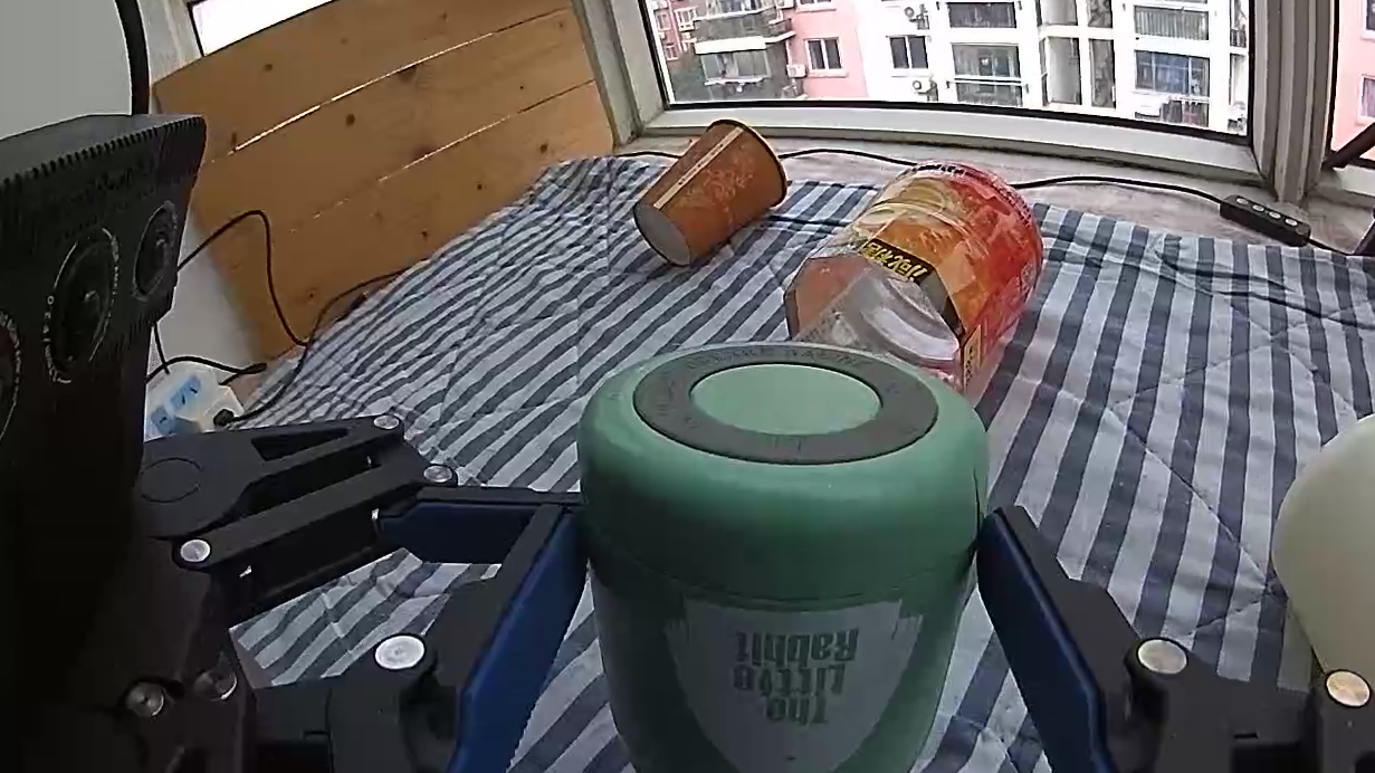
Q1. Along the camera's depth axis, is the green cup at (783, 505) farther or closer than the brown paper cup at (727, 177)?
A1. Closer

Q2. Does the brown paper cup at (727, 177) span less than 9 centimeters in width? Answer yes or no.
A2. Yes

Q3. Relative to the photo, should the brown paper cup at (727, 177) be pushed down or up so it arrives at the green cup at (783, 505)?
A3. Down

